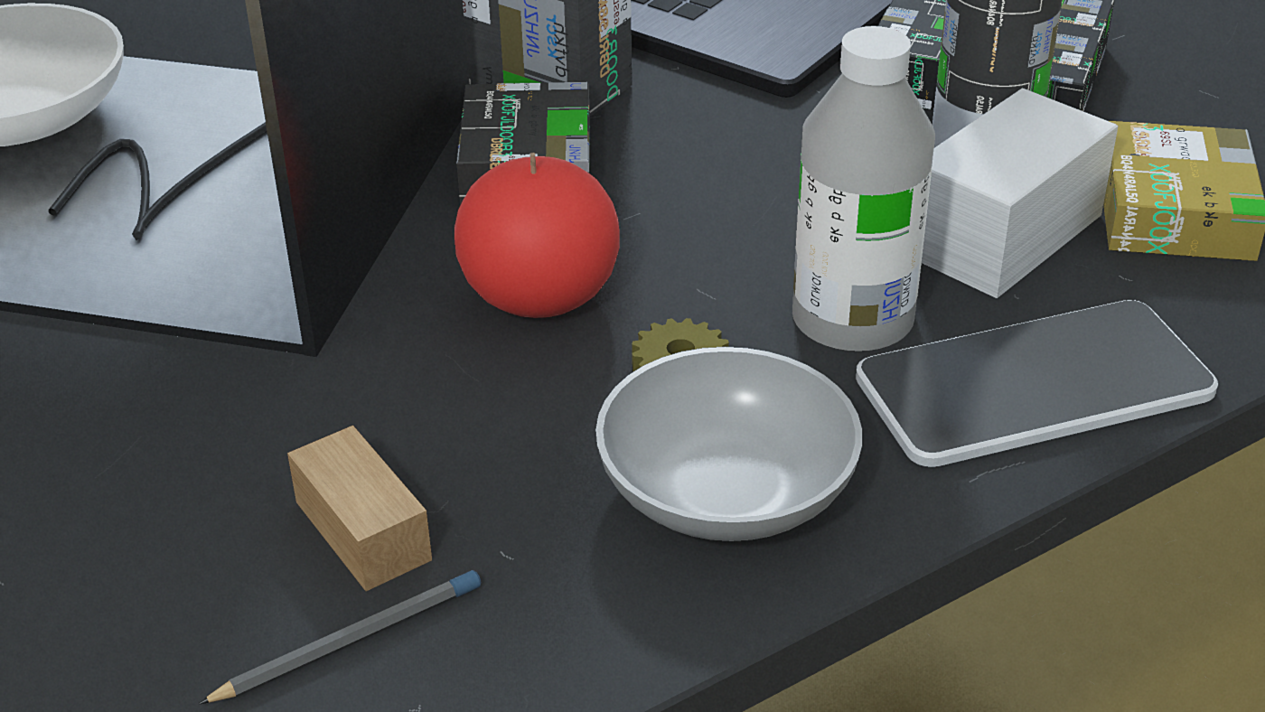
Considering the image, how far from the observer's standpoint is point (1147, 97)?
39.95 inches

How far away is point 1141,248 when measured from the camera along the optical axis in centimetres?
88.9

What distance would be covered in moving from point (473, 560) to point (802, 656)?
0.14 metres

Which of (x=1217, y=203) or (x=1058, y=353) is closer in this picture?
(x=1058, y=353)

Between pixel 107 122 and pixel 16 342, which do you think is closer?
pixel 16 342

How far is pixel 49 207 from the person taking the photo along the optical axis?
92.5 cm

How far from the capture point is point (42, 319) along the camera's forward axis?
2.814ft

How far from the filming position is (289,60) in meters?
0.75

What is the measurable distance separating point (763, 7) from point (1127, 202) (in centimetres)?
30.2

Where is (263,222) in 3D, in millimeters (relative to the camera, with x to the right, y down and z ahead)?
(-195, -70, 911)

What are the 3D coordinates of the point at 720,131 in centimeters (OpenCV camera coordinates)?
(5.1, -12.9, 99.0)

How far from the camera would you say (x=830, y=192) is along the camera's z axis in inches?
30.75

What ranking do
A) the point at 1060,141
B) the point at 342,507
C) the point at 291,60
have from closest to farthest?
the point at 342,507
the point at 291,60
the point at 1060,141

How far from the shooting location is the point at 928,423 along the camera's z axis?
776 millimetres

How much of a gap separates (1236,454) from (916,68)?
0.83 meters

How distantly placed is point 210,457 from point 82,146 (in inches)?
11.17

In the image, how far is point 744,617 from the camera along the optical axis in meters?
0.70
